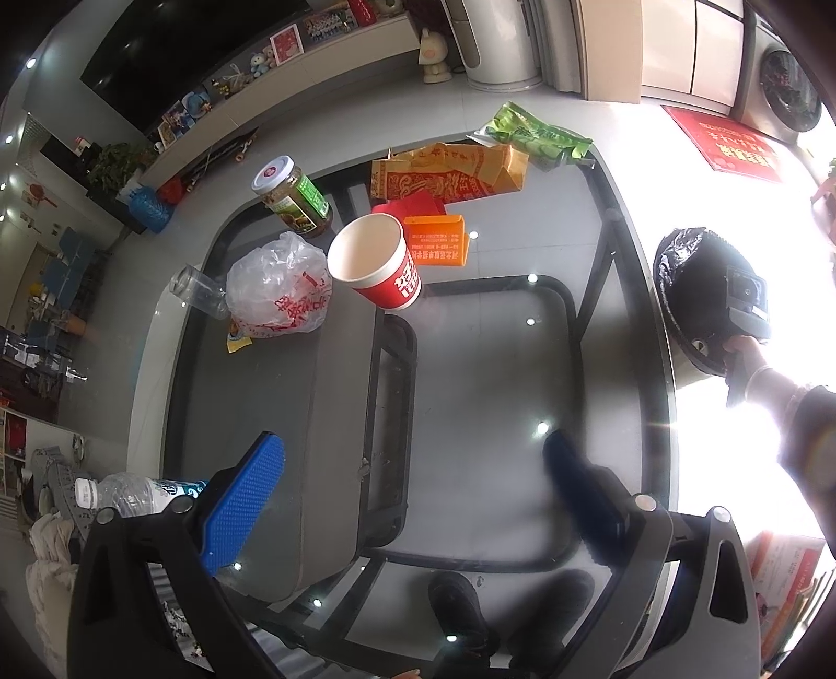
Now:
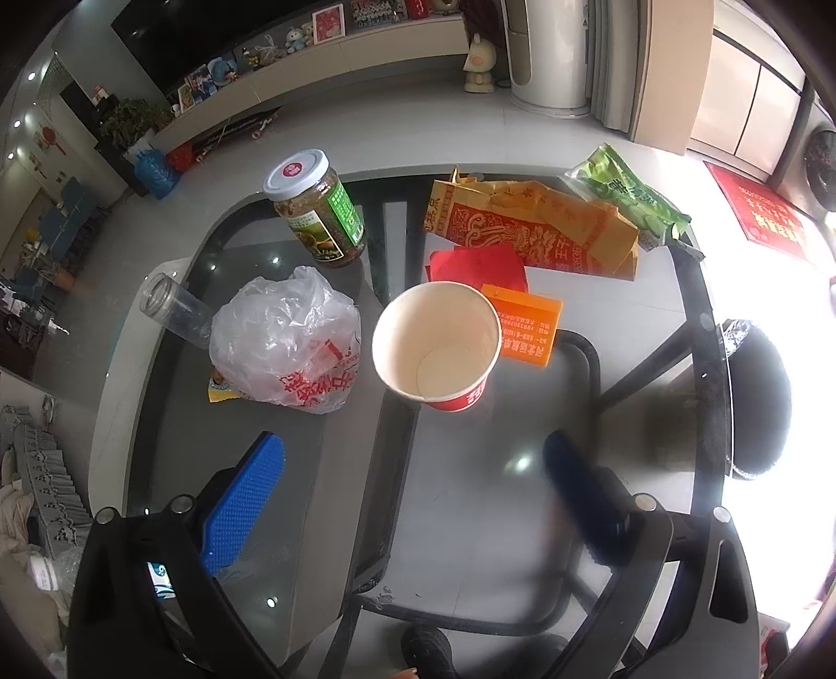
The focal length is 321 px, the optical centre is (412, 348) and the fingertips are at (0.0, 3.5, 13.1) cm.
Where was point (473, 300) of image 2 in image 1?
[389, 222]
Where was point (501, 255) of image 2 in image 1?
[421, 198]
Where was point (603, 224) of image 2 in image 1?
[483, 156]
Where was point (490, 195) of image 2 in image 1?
[410, 160]
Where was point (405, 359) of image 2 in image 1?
[348, 264]
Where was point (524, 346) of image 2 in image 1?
[443, 253]
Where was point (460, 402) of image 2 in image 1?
[390, 289]
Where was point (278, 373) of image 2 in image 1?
[273, 298]
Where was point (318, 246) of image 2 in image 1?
[297, 222]
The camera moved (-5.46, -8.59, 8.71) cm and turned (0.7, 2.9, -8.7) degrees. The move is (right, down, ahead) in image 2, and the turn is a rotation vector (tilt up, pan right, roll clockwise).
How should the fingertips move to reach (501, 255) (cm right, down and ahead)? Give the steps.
Match in image 1: (421, 198)
Lens distortion: small
With the camera's turn undone = (421, 198) rotated by (-0.7, -2.9, 8.7) degrees = (427, 205)
Disparity in x = 427 - 501 = -74 px
Pixels from centre = 427 - 412 = 15 px
Depth = (focal length · move right - pixels from centre · move ahead) / disparity = (321 · (-5.46) - 15 · 8.71) / (-74) = (-1752.66 - 130.65) / (-74) = -1883.31 / (-74) = 25.5 cm
Right of the camera ≈ 7.5 cm
Down from the camera ≈ -7.8 cm
From the fingertips = (right, down, depth) - fingertips = (7.5, -7.8, 25.5) - (0.0, 3.5, 13.1) = (7.5, -11.3, 12.4) cm
Between the fingers? no
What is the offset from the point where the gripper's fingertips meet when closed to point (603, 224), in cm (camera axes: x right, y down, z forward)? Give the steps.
Match in image 1: (483, 156)
Lens distortion: too large to triangulate
Depth by eye ≈ 19.0 cm
Right of the camera ≈ 13.8 cm
Down from the camera ≈ -9.0 cm
From the fingertips = (right, down, depth) - fingertips = (13.8, -9.0, 19.0) - (0.0, 3.5, 13.1) = (13.8, -12.5, 5.9) cm
Between the fingers? no
